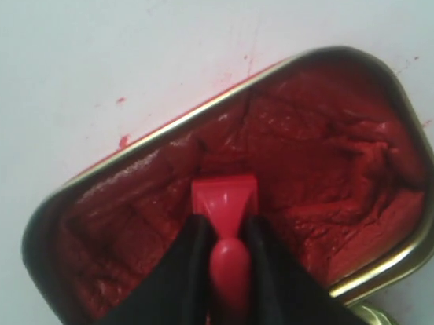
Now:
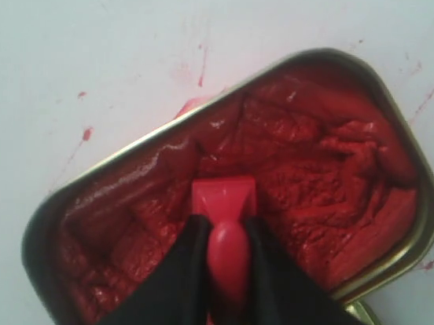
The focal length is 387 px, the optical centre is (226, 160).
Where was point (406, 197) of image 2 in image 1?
moved
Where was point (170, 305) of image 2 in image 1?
on the gripper
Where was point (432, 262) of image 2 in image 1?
out of view
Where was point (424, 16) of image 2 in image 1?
out of view
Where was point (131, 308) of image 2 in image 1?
on the gripper
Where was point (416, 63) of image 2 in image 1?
out of view
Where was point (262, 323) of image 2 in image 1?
on the gripper
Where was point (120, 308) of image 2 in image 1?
on the gripper
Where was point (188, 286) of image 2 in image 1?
on the gripper
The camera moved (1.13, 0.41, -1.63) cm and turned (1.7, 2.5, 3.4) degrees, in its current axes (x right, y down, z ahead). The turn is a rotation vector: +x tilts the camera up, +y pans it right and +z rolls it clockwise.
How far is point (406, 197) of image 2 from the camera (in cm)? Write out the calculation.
Same point in image 1: it moved, so can't triangulate
Depth ≈ 13.5 cm
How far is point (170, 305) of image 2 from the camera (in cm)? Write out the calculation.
Same point in image 1: it moves with the camera, so can't triangulate
Depth ≈ 7.3 cm
